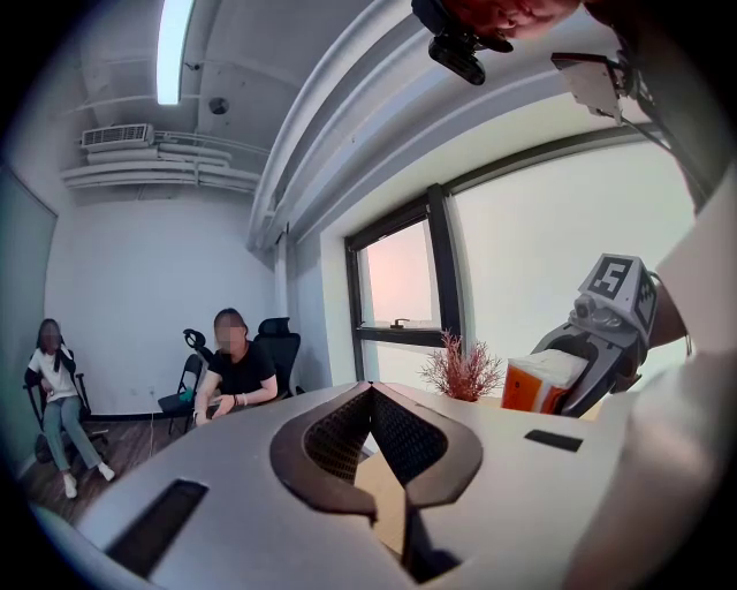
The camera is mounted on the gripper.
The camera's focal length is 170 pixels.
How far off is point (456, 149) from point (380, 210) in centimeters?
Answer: 64.9
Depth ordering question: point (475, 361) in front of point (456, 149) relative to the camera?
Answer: yes
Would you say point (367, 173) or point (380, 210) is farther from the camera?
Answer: point (380, 210)
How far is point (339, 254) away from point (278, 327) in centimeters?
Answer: 85.8
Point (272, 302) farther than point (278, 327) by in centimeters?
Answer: 69.7
